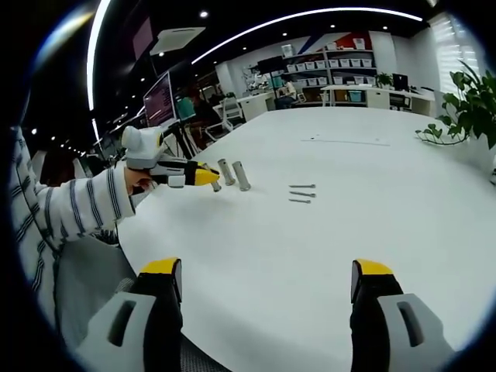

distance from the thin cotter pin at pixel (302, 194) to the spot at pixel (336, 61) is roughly 512 cm
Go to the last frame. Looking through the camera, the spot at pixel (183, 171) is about 27 cm away.
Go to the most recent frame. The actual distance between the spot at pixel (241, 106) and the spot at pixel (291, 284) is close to 371 cm.
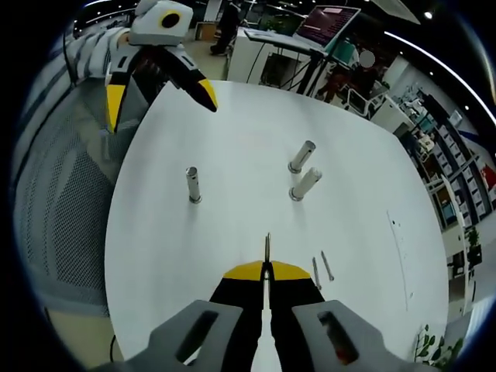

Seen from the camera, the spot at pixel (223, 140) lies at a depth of 29 cm.
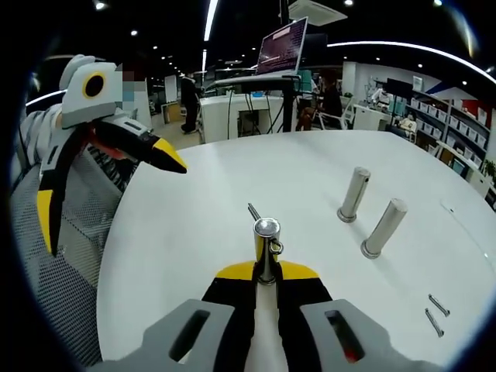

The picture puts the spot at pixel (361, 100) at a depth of 412 cm.
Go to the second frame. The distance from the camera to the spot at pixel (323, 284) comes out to 20 cm.
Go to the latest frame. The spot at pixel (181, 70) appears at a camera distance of 380 cm.
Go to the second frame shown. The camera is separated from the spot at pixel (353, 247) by 25 cm.
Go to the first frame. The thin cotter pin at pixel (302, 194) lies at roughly 30 cm from the camera.
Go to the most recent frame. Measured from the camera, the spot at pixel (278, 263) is 10 cm away.
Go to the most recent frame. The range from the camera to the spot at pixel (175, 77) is 389 cm.
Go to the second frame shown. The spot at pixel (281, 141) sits 33 cm from the camera.
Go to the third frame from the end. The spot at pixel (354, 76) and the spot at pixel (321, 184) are 504 cm apart.
